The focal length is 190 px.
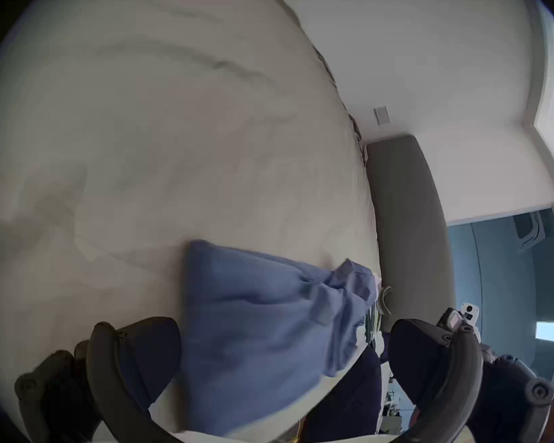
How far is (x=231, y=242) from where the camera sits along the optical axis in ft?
0.503

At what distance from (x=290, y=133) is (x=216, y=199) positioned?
196mm

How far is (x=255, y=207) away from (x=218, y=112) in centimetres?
9.9

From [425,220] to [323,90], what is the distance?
101.1 cm

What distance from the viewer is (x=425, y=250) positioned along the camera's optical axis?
0.940 meters

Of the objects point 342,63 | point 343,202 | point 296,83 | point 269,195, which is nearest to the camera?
point 269,195

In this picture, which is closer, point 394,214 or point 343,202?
point 343,202

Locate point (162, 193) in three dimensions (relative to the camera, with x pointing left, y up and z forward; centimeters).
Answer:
(7.2, 1.8, 10.8)

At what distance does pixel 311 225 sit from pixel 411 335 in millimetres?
240

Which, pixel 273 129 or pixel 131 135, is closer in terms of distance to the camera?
pixel 131 135

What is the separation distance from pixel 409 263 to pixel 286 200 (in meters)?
1.123

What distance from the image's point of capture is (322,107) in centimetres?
52.0

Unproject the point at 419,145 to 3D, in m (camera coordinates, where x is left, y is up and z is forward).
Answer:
(-1.185, 0.658, 1.234)

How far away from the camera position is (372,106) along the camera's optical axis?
1153mm

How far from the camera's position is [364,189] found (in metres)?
1.028

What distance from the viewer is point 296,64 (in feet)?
1.276

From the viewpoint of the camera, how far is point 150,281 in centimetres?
9.2

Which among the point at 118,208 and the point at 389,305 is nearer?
the point at 118,208

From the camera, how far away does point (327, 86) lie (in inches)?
28.07

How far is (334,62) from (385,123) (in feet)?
2.175

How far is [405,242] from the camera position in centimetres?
103.7

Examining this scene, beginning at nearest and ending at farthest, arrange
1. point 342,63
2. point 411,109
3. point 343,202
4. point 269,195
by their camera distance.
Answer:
point 269,195
point 343,202
point 342,63
point 411,109

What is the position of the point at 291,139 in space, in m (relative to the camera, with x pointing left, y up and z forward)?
(-0.022, 0.129, 0.282)
